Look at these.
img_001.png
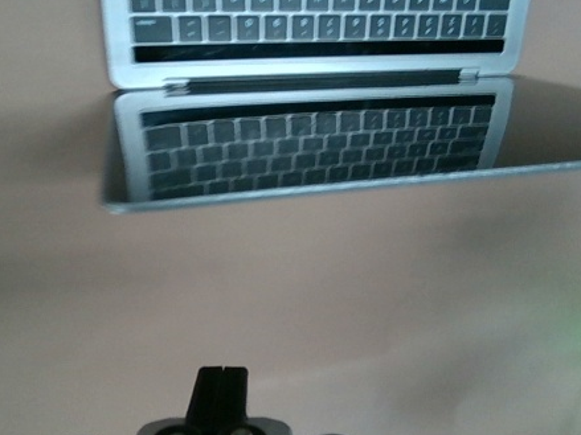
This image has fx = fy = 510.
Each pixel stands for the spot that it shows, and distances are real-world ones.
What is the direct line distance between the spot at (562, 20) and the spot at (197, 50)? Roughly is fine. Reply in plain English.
I get 28 centimetres.
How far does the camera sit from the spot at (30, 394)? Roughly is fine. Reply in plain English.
That's 40 centimetres.
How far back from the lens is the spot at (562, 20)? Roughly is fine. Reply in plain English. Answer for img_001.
The camera is 41 centimetres from the spot at (562, 20).
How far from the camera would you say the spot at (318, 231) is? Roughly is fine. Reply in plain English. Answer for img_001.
The spot at (318, 231) sits about 42 centimetres away.
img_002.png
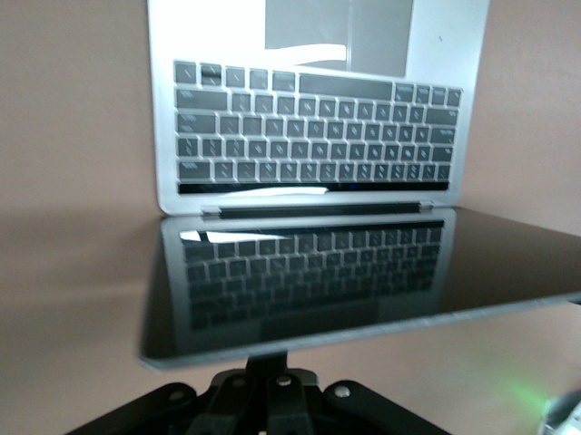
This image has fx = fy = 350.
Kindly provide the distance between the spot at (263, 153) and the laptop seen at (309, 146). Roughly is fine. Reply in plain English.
I'd say 4 centimetres.
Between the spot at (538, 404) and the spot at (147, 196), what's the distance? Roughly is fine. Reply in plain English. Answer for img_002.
64 centimetres or so.
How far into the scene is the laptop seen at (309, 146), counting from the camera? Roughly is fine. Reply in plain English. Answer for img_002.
It's roughly 31 centimetres from the lens.
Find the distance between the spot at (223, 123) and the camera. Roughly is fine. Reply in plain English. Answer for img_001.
About 25 centimetres.
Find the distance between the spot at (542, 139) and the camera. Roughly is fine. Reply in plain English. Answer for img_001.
The spot at (542, 139) sits about 23 centimetres away.
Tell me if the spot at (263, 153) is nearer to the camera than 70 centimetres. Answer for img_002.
yes
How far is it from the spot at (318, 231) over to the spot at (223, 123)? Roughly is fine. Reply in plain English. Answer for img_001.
About 19 centimetres apart.
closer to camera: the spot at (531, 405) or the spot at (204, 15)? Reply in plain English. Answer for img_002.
The spot at (204, 15), by the look of it.
